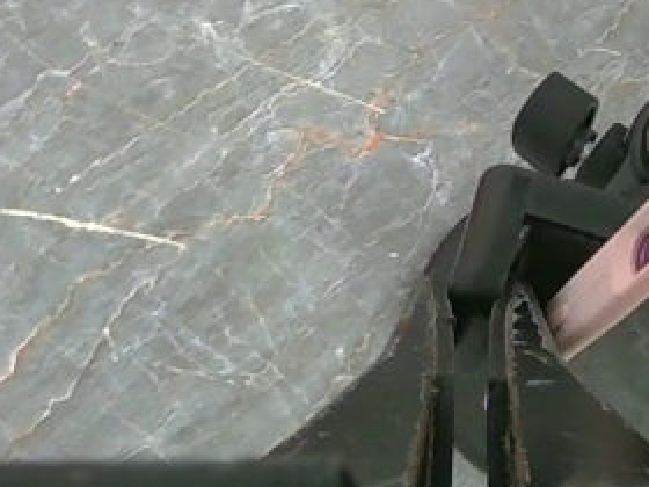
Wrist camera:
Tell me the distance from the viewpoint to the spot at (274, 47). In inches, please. 14.3in.
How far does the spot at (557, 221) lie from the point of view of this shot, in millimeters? 133mm.
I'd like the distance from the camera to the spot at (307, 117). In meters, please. 0.353m.
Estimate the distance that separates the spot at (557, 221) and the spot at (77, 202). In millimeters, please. 253mm.
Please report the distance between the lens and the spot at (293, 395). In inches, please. 12.7in.
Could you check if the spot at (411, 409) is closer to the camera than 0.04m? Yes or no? No.
